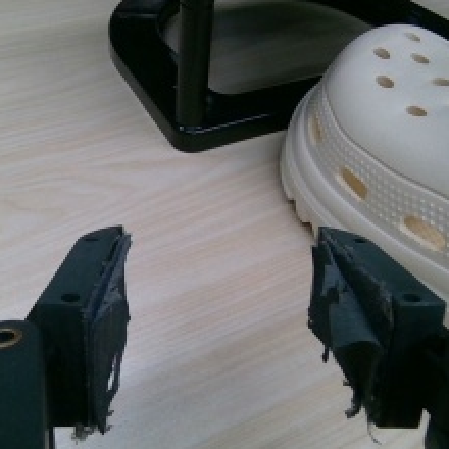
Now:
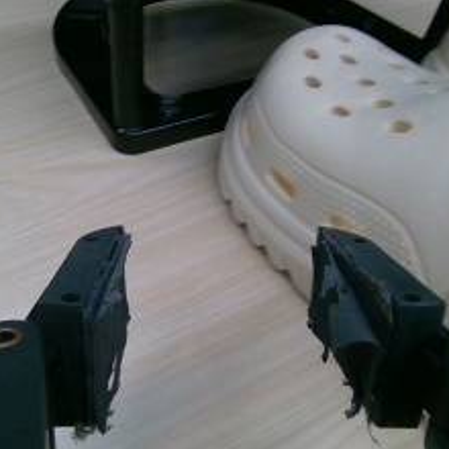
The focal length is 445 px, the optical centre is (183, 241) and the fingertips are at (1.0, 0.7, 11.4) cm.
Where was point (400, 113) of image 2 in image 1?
out of view
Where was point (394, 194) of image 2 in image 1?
out of view
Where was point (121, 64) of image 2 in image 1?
[187, 61]
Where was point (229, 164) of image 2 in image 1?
[293, 163]
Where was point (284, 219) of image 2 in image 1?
[354, 219]
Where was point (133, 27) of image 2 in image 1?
[202, 26]
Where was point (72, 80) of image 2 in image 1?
[129, 78]
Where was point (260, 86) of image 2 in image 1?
[327, 86]
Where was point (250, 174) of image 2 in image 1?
[317, 173]
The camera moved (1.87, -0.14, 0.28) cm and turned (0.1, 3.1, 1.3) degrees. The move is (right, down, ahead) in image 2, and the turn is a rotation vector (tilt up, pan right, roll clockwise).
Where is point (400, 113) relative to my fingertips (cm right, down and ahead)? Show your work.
Match in image 1: out of view, so can't triangulate
Depth ~ 16.2 cm
Right of the camera = (x - centre x) * depth / focal length = (400 - 183) * 16.2 / 445 = 7.9 cm
Down from the camera = (y - centre y) * depth / focal length = (113 - 241) * 16.2 / 445 = -4.7 cm
Offset = (right, down, depth) - fingertips = (7.9, -4.7, 16.2) - (1.0, 0.7, 11.4) = (6.9, -5.4, 4.8) cm
Between the fingers? no
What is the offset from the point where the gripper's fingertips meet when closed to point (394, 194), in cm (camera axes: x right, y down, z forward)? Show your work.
Match in image 1: out of view, so can't triangulate
Depth ~ 14.9 cm
Right of the camera = (x - centre x) * depth / focal length = (394 - 183) * 14.9 / 445 = 7.1 cm
Down from the camera = (y - centre y) * depth / focal length = (194 - 241) * 14.9 / 445 = -1.6 cm
Offset = (right, down, depth) - fingertips = (7.1, -1.6, 14.9) - (1.0, 0.7, 11.4) = (6.1, -2.3, 3.5) cm
Between the fingers? no
